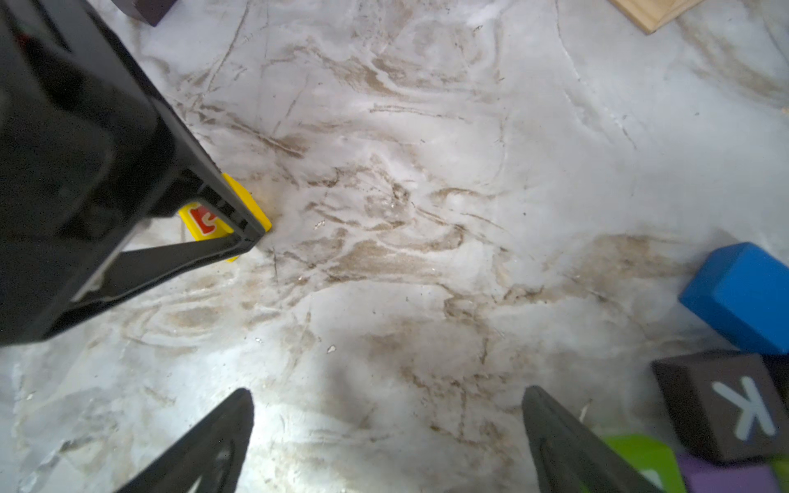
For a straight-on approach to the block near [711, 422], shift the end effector 0.117 metres right and 0.011 metres down.
